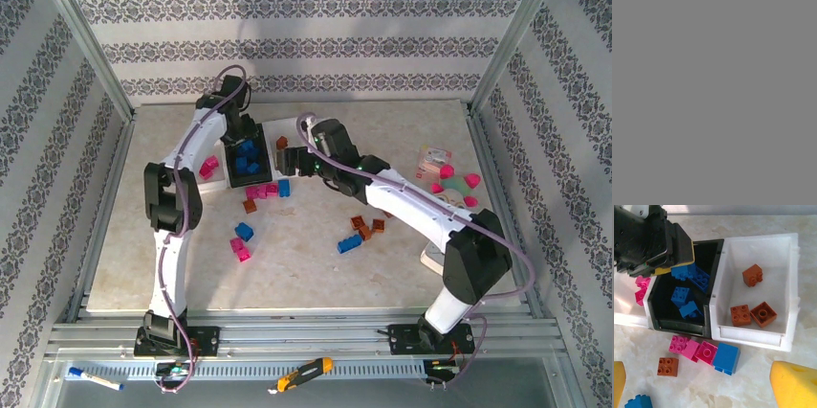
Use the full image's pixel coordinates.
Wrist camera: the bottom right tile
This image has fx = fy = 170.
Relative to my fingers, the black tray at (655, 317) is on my left.
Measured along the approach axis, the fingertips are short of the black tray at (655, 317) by 22 cm.
